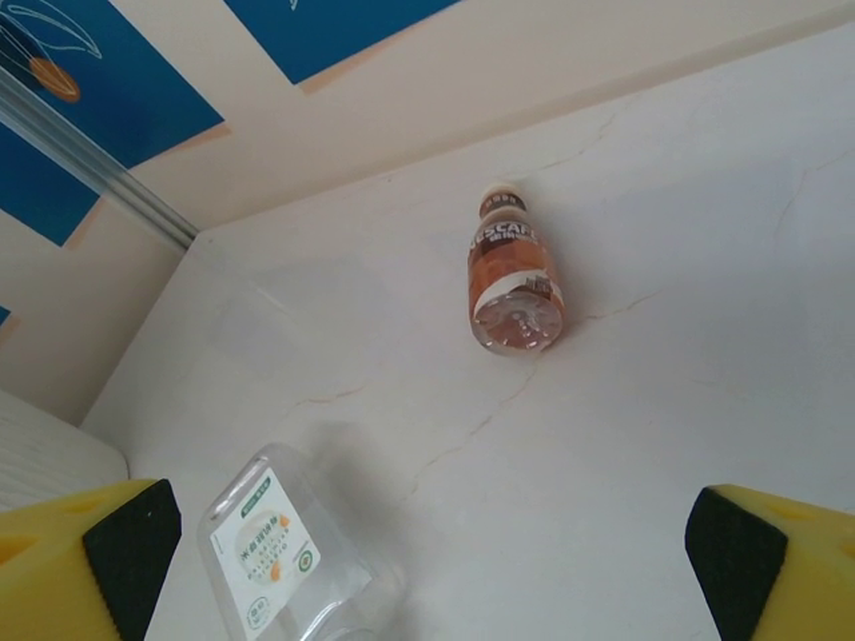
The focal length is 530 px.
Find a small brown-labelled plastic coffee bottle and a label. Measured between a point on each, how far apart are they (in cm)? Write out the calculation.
Small brown-labelled plastic coffee bottle: at (517, 313), depth ≈ 31.3 cm
Label: at (265, 550), depth ≈ 31.3 cm
Offset in the image plane ≈ 20.8 cm
Depth offset = 31.3 - 31.3 = 0.0 cm
Straight-line distance = √(offset in the image plane² + depth offset²) = √(20.8² + 0.0²) = 20.8 cm
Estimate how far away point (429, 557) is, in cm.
30.8
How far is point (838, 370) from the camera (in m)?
0.25
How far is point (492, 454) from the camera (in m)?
0.32
